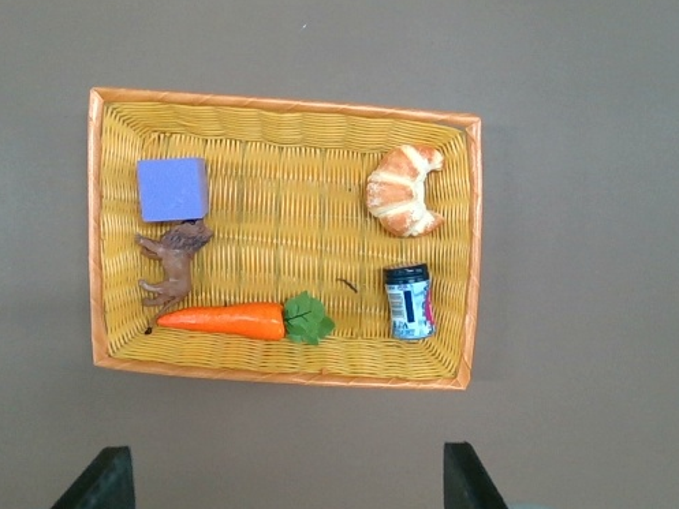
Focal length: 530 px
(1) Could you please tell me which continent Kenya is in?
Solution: Africa
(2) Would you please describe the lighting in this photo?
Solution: Even and fairly soft
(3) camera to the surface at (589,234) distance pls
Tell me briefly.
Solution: Looks like 61.0 centimetres.
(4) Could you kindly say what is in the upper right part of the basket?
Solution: It looks like a croissant.
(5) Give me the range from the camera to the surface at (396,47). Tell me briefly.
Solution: Estimated at 58.6 centimetres.
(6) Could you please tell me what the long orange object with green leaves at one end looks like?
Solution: A carrot
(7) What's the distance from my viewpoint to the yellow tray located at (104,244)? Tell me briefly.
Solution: About 51.9 centimetres.
